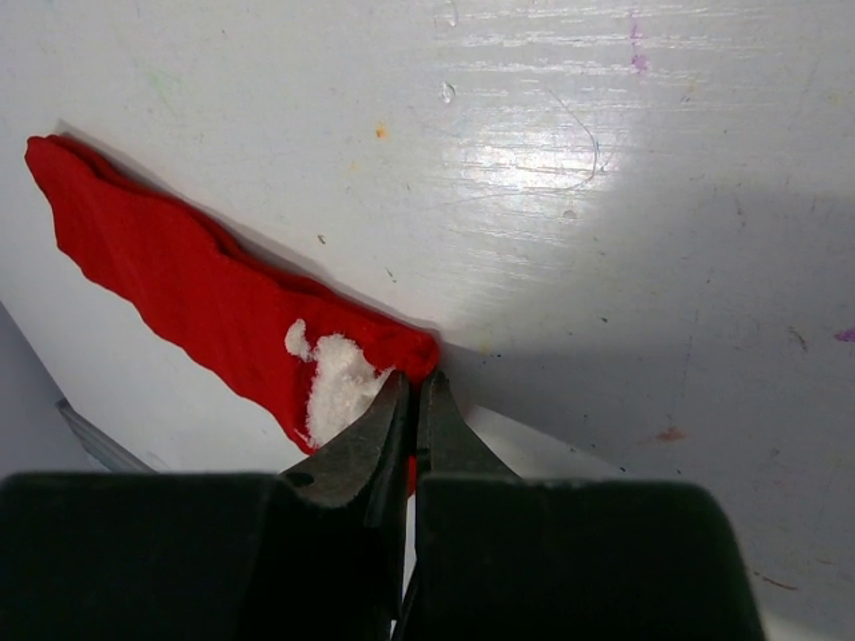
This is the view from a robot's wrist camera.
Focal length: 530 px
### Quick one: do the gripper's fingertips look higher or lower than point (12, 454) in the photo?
In the photo, the gripper's fingertips appear higher than point (12, 454).

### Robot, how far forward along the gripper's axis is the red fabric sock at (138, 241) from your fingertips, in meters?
Close to 0.071 meters.

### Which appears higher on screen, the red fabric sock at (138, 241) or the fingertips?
The red fabric sock at (138, 241) is higher in the photo.

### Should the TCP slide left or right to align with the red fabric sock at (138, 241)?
For the red fabric sock at (138, 241), it's left.

